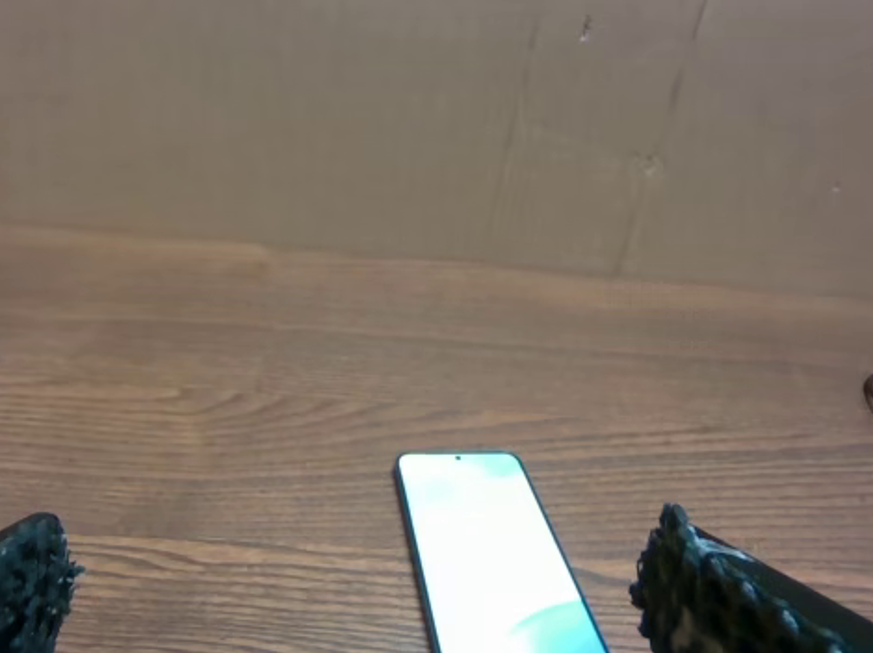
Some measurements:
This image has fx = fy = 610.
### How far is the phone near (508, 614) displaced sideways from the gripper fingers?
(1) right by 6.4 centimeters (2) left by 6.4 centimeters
(1) right by 6.4 centimeters

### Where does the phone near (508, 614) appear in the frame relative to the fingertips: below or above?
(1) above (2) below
(2) below

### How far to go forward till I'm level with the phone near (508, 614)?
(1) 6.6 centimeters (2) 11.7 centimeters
(2) 11.7 centimeters

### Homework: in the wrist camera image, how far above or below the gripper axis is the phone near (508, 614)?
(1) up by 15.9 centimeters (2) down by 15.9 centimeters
(2) down by 15.9 centimeters

